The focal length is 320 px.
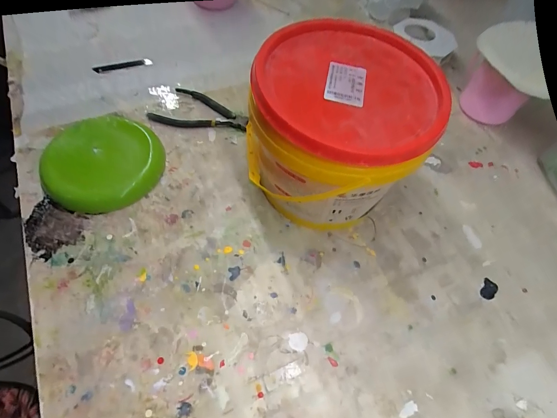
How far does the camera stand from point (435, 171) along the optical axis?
0.504m

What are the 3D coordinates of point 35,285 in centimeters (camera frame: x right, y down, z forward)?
(-26.8, 8.4, 35.4)

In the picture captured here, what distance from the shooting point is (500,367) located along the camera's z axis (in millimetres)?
352

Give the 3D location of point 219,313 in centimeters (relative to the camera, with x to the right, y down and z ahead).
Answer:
(-6.6, 11.6, 35.7)

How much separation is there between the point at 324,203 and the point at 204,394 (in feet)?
0.756

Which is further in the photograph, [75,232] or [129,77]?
[129,77]

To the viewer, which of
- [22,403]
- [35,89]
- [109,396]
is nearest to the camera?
[109,396]

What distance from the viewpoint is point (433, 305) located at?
0.382 meters

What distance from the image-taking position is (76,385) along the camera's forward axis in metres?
0.310

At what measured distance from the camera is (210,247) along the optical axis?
1.295 ft

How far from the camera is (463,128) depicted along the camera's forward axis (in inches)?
21.34

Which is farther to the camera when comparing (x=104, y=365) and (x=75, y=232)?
(x=75, y=232)

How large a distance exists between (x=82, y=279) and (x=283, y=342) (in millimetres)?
234

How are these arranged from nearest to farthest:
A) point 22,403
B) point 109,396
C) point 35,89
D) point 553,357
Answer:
point 109,396 < point 553,357 < point 22,403 < point 35,89

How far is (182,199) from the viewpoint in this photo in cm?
42.3

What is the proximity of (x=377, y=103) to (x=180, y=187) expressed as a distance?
266 mm

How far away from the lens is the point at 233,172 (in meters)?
0.444

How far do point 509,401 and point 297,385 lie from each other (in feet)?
0.726

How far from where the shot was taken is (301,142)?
28.2cm

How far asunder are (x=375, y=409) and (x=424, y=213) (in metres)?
0.258

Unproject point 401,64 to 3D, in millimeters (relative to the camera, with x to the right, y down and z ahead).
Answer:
(136, -160, 356)

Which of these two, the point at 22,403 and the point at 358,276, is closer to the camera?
the point at 358,276

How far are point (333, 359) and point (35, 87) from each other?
56.8cm
